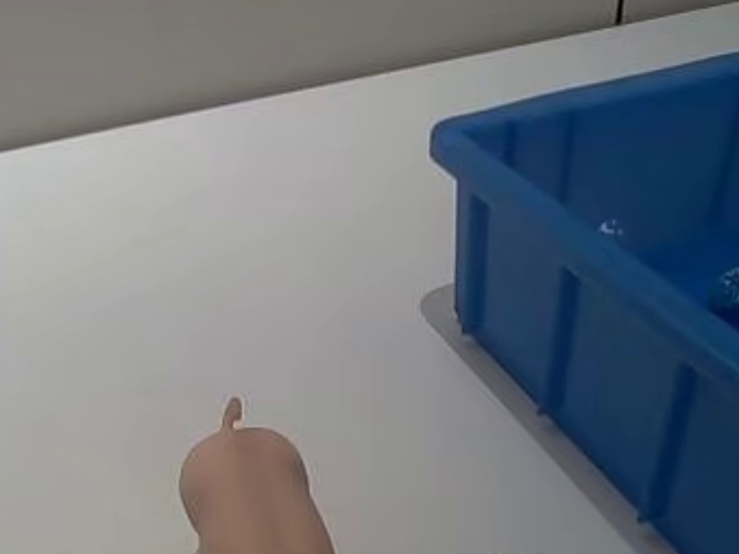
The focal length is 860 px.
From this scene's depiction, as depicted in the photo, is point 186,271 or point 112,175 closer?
point 186,271

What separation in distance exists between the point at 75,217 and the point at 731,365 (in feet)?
0.937

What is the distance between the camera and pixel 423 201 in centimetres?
38.2

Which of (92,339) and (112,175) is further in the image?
(112,175)

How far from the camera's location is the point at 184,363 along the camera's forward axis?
28.7 centimetres

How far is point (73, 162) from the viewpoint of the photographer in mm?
419

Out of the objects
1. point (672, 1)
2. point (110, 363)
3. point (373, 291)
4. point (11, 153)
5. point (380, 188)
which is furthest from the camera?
point (672, 1)

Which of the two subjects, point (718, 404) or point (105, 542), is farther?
point (105, 542)

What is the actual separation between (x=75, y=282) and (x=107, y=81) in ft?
0.561

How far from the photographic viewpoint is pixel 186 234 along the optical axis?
0.358m

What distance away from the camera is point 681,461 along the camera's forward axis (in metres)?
0.207

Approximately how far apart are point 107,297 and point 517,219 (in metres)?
0.165

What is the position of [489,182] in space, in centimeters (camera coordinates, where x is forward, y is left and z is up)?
(24.0, -3.2, 2.6)

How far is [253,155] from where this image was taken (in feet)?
1.384

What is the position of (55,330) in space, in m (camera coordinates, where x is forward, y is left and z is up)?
(0.301, 0.114, -0.019)

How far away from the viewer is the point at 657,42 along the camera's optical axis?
54.7cm

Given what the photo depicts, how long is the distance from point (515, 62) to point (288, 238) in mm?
236

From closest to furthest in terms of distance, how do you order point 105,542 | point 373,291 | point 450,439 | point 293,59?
point 105,542 → point 450,439 → point 373,291 → point 293,59

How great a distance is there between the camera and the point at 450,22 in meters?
0.536

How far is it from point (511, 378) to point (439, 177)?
0.144 metres

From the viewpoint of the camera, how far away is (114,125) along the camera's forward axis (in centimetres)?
46.9

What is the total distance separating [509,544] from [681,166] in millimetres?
162

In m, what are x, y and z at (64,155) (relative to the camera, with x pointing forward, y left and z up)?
(0.424, 0.154, 0.061)
